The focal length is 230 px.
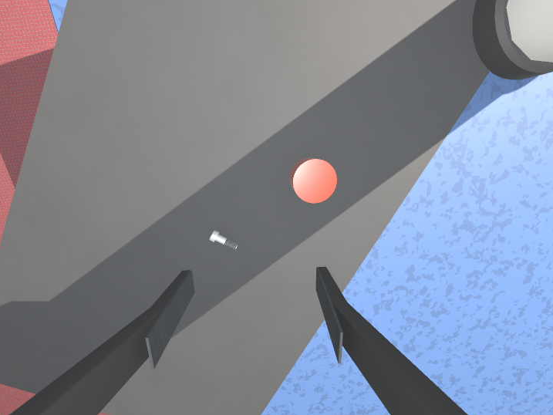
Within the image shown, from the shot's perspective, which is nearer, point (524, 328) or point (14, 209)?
point (14, 209)

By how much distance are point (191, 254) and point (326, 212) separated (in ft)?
0.410

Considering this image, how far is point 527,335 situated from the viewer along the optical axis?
249 millimetres

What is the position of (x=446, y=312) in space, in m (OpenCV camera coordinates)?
(0.174, 0.108, 0.235)

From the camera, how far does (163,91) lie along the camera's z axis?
168 millimetres

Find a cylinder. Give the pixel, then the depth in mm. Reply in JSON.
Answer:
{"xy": [313, 180], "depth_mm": 169}

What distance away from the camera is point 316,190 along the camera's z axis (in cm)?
17.1

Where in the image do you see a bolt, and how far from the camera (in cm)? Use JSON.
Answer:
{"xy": [222, 240], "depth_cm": 19.2}

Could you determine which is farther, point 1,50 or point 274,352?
point 1,50

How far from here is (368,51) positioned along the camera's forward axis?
0.557 feet

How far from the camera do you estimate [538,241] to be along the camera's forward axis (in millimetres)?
220

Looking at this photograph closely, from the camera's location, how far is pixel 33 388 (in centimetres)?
22.7

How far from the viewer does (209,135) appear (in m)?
0.178

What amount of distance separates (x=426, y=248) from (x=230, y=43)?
240 mm

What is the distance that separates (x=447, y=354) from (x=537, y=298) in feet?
0.355

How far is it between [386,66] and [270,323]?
0.802ft

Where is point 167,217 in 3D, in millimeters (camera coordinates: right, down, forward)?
(-92, 8, 192)

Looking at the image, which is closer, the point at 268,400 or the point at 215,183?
the point at 215,183

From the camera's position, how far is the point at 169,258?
20.1cm
